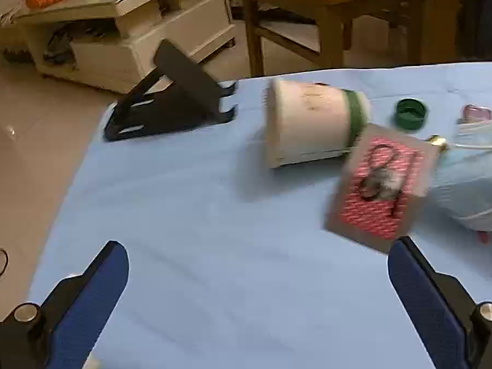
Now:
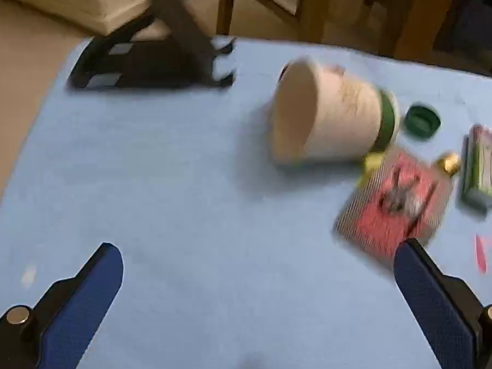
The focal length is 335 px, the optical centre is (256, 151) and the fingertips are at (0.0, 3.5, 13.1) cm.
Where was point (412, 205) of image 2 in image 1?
[389, 184]
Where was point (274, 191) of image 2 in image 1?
[271, 193]
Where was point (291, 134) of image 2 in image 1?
[273, 143]
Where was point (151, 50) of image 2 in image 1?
[167, 100]
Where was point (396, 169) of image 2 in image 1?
[370, 155]
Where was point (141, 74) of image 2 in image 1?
[161, 120]
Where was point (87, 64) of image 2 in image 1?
[117, 119]
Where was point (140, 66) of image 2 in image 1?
[159, 114]
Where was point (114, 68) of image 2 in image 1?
[138, 119]
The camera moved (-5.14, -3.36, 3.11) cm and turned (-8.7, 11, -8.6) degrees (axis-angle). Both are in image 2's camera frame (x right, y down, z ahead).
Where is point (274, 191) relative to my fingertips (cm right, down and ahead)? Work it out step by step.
Match in image 1: (271, 193)
Lens distortion: small
Corrected for the turn = (271, 193) rotated by (8.7, -11, 8.6) degrees = (204, 139)
Disparity in x = 204 - 274 = -70 px
Pixels from centre = 204 - 256 = -52 px
Depth = (focal length × move right - pixels from centre × move ahead) / disparity = (335 × (-5.14) - (-52) × 3.11) / (-70) = (-1721.9 - (-161.72)) / (-70) = -1560.18 / (-70) = 22.3 cm
Right of the camera = (x - centre x) × depth / focal length = (274 - 256) × 22.3 / 335 = 1.2 cm
Down from the camera = (y - centre y) × depth / focal length = (191 - 151) × 22.3 / 335 = 2.7 cm
Offset = (right, down, depth) - fingertips = (1.2, 2.7, 22.3) - (0.0, 3.5, 13.1) = (1.2, -0.8, 9.2) cm
Between the fingers? no
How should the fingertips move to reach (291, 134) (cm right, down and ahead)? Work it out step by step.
Match in image 1: (273, 143)
Lens distortion: small
Corrected for the turn = (273, 143) rotated by (8.7, -11, 8.6) degrees = (213, 89)
Disparity in x = 213 - 291 = -78 px
Pixels from centre = 213 - 256 = -43 px
Depth = (focal length × move right - pixels from centre × move ahead) / disparity = (335 × (-5.14) - (-43) × 3.11) / (-78) = (-1721.9 - (-133.73)) / (-78) = -1588.17 / (-78) = 20.4 cm
Right of the camera = (x - centre x) × depth / focal length = (291 - 256) × 20.4 / 335 = 2.1 cm
Down from the camera = (y - centre y) × depth / focal length = (134 - 151) × 20.4 / 335 = -1.0 cm
Offset = (right, down, depth) - fingertips = (2.1, -1.0, 20.4) - (0.0, 3.5, 13.1) = (2.1, -4.5, 7.3) cm
Between the fingers? no
